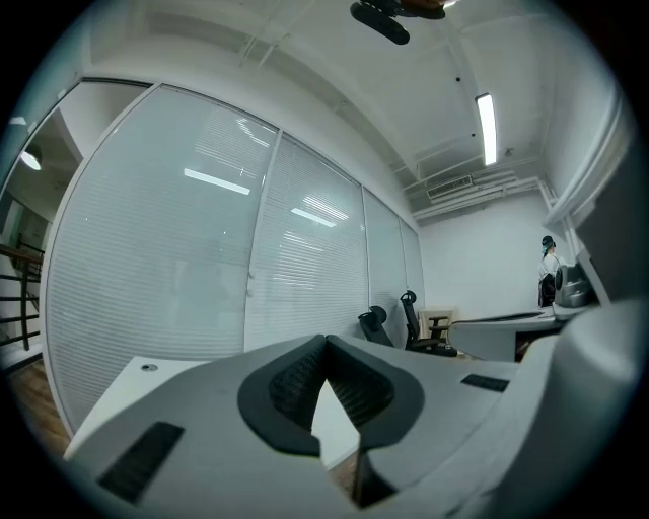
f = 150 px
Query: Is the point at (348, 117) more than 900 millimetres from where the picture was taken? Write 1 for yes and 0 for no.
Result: 1
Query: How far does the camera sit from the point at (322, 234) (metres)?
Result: Roughly 1.110 metres from the viewpoint.
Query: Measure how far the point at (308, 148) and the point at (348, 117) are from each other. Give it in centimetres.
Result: Straight line: 131.4 centimetres.
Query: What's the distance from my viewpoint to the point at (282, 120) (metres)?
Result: 1.029 metres, roughly.
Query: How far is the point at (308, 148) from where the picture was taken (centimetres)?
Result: The depth is 118.5 centimetres.
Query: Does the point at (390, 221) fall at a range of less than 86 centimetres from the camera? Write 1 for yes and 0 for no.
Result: 0
